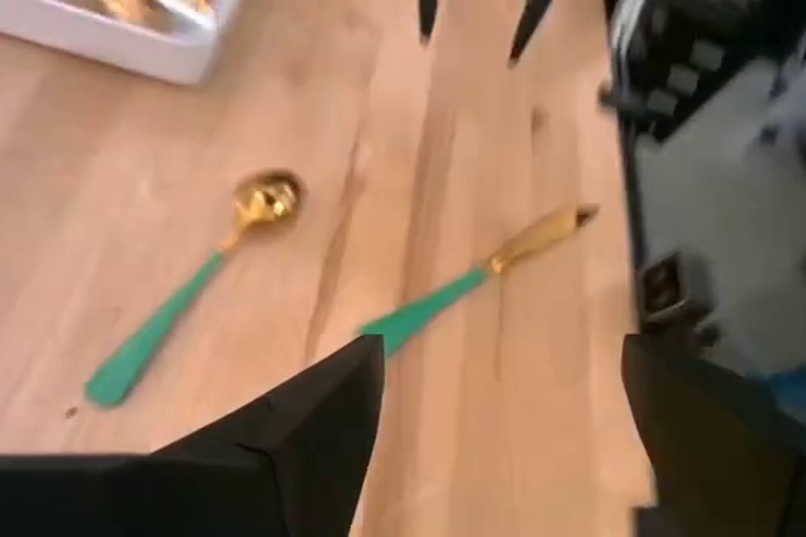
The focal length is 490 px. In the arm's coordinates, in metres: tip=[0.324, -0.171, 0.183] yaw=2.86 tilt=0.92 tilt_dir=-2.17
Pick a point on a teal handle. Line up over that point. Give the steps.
Teal handle: pixel (111, 382)
Where the gripper would land: (352, 465)
Error right in the picture ≈ -0.121 m
Error up in the picture ≈ 0.032 m
Picture right, in the arm's axes = (cos(yaw), sin(yaw)) = (cos(2.86), sin(2.86)) = (-0.961, 0.278)
Picture up, in the arm's axes = (-sin(yaw), cos(yaw)) = (-0.278, -0.961)
Move = error right · picture right + error up · picture up = -0.121 · (-0.961, 0.278) + 0.032 · (-0.278, -0.961) = (0.107, -0.064) m
Target = tip + move = (0.324, -0.171) + (0.107, -0.064) = (0.431, -0.235) m
Distance to move = √(0.107² + (-0.064)²) = 0.125 m
Lined up before the move (within 0.02 m)? 0.125 ≥ 0.02, so no
